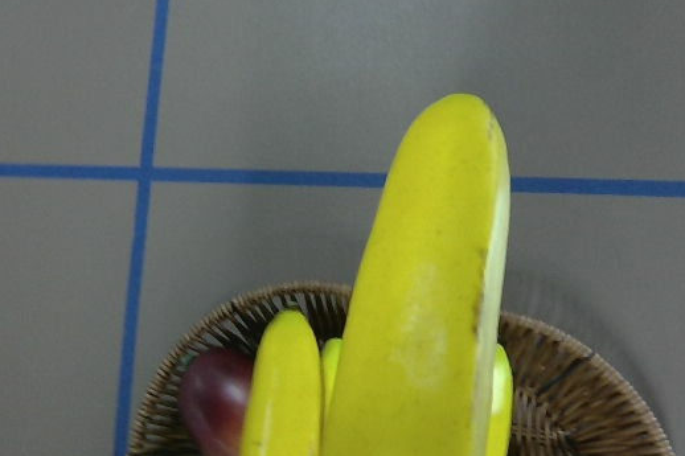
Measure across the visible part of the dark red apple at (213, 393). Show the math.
Actual size ≈ 6.0 cm
Opposite edges: (203, 455), (221, 348)
Size in pixels = √((221 − 203)² + (455 − 348)²) = 109 px
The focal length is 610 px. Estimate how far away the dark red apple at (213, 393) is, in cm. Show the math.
Distance from the camera = focal length × actual size / size in pixels = 610 × 6.0 / 109 = 33.6 cm
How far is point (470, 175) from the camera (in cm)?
15.3
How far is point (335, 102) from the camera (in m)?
0.428
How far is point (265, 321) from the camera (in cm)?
38.2
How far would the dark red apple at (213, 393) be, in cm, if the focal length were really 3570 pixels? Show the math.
Distance from the camera = focal length × actual size / size in pixels = 3570 × 6.0 / 109 = 196.5 cm
